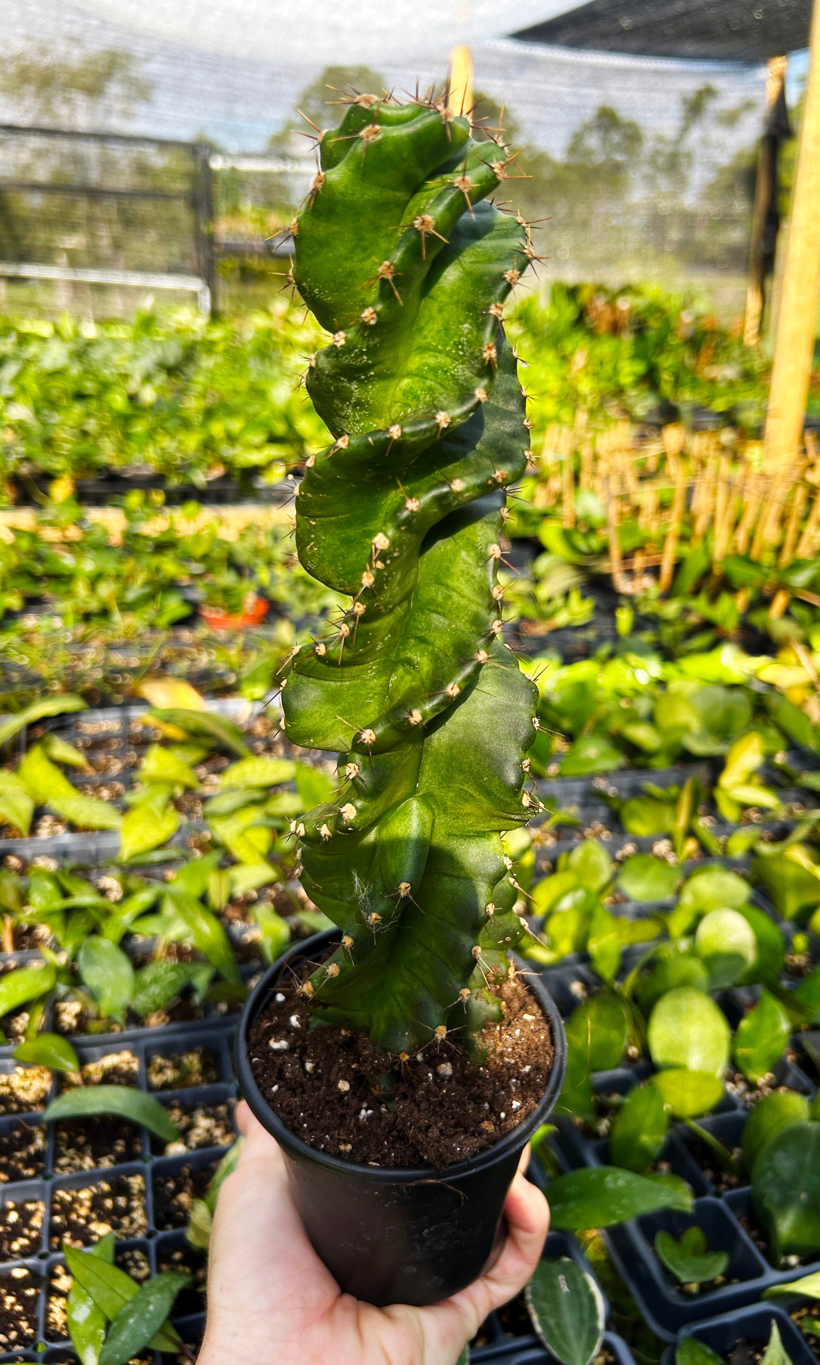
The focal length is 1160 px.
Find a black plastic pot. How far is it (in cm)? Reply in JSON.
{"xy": [397, 1203], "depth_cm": 41.7}
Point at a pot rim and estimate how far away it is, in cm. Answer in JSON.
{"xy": [389, 1171], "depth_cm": 40.4}
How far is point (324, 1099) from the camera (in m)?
0.434
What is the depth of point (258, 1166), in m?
0.472
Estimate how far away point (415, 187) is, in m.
0.349
